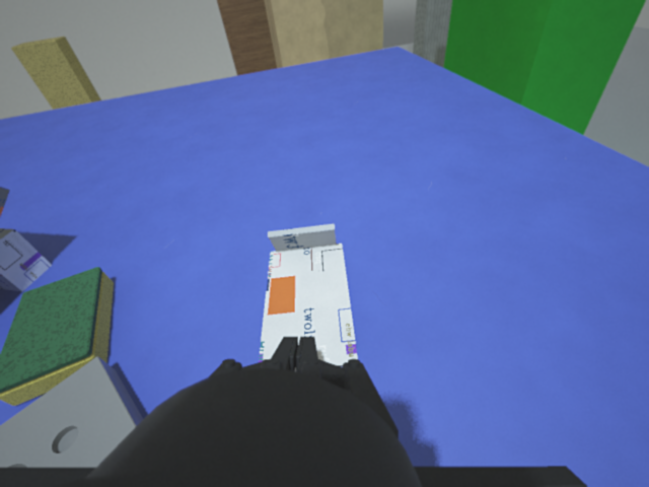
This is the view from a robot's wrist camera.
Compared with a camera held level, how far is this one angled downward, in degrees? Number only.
43
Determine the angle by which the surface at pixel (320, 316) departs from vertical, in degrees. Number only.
90
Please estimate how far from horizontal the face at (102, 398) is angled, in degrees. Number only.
0
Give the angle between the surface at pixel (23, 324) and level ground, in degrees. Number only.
0
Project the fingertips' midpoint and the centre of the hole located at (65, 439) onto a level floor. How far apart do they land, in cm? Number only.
15.6
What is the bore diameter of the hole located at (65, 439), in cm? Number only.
1.5
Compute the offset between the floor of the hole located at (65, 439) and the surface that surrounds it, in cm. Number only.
0.5
